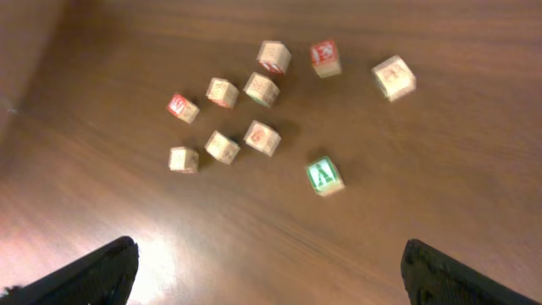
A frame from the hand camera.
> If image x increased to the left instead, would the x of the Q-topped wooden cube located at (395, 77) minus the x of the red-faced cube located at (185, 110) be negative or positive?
negative
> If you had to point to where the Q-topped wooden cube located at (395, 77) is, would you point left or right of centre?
right
